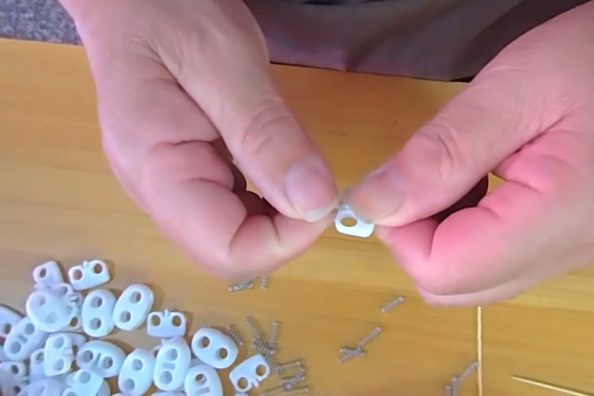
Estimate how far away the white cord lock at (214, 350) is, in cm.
19.2
